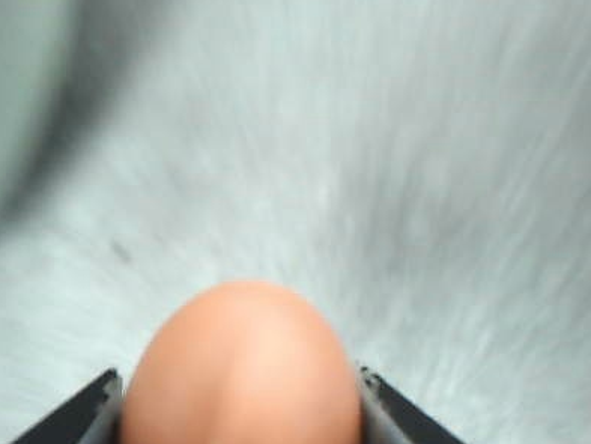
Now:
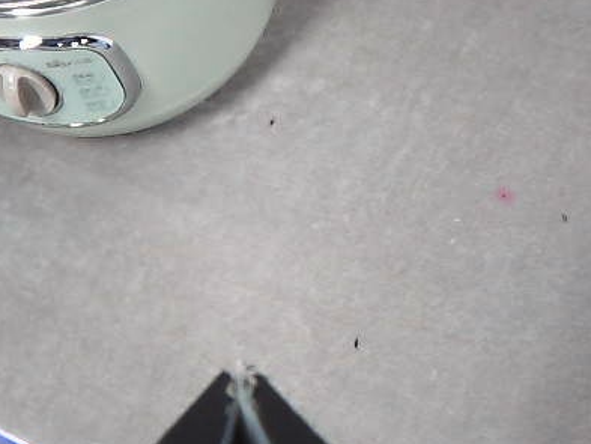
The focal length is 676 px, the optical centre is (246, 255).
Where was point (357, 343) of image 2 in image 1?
out of view
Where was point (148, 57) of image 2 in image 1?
out of view
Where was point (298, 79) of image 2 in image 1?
[167, 145]
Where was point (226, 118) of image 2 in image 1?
[30, 250]
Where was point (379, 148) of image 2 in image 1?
[349, 305]
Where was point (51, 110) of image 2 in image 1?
out of view
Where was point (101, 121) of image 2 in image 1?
out of view
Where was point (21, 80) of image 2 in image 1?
out of view
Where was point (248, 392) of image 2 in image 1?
on the gripper
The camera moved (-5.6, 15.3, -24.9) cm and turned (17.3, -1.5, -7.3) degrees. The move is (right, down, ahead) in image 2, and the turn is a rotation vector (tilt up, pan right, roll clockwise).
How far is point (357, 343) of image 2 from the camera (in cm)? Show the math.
Match in image 1: out of view, so can't triangulate
Depth by eye ≈ 39.9 cm
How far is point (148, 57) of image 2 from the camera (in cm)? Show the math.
Match in image 1: out of view, so can't triangulate
Depth by eye ≈ 39.0 cm
